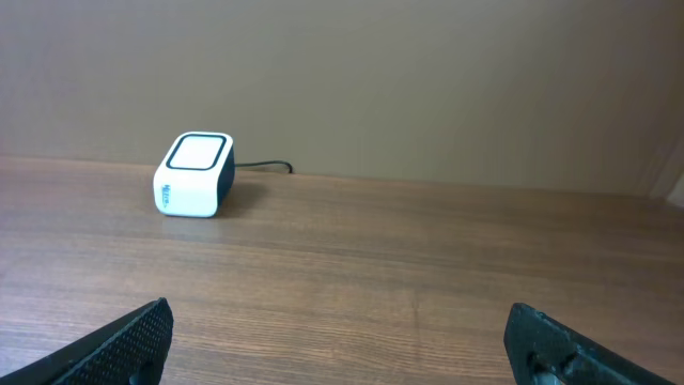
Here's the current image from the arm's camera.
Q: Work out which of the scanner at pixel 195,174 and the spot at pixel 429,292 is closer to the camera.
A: the spot at pixel 429,292
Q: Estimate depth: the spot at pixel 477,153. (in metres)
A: about 0.600 m
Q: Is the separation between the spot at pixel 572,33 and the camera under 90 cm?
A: yes
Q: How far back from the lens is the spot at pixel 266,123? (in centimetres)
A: about 60.2 cm
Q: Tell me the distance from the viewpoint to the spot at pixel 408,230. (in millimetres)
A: about 479 mm
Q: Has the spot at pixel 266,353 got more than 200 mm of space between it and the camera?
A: yes
